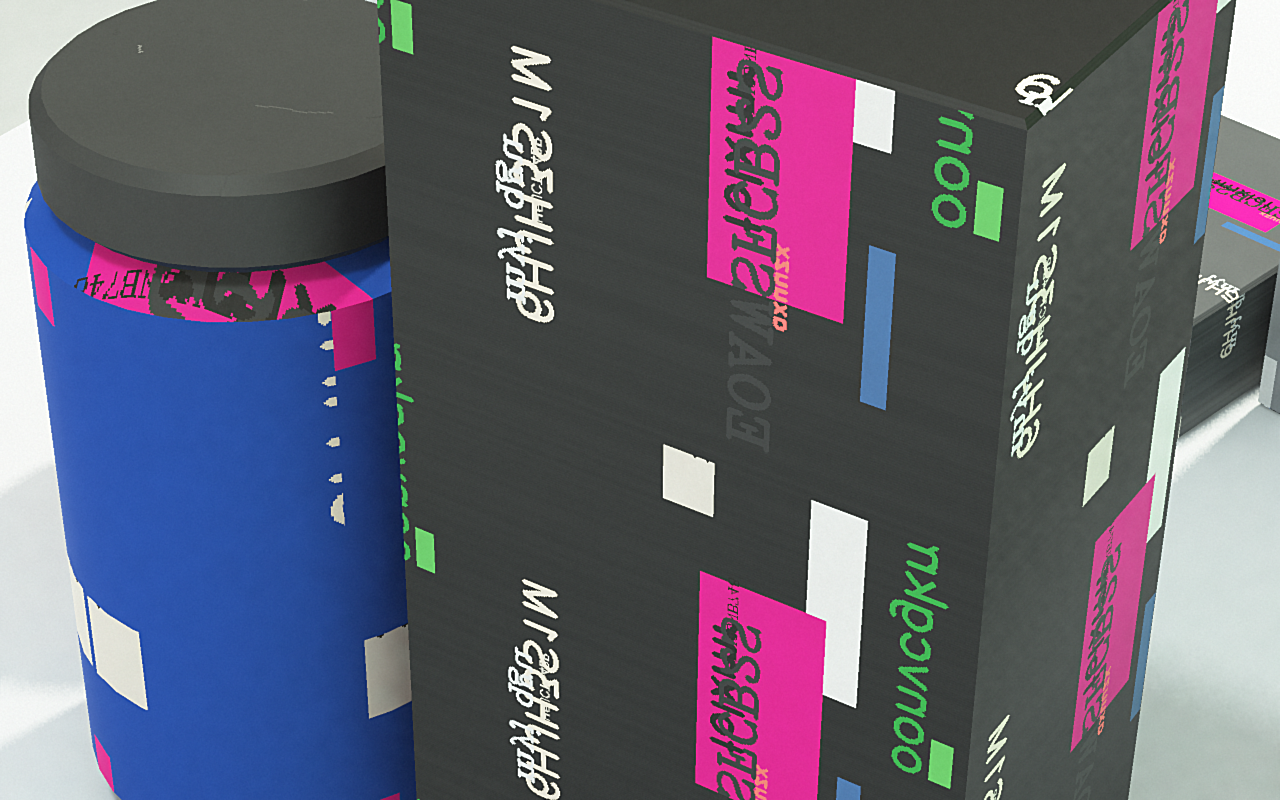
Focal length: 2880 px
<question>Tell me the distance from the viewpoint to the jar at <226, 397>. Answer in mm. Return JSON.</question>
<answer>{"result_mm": 395}</answer>
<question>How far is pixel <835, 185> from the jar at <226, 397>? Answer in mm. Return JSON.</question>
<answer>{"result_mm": 109}</answer>
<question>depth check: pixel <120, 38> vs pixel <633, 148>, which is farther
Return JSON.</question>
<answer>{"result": "pixel <120, 38>"}</answer>
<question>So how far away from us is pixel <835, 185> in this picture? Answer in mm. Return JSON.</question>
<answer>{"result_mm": 323}</answer>
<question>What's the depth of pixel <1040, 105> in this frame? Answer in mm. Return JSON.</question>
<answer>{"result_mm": 308}</answer>
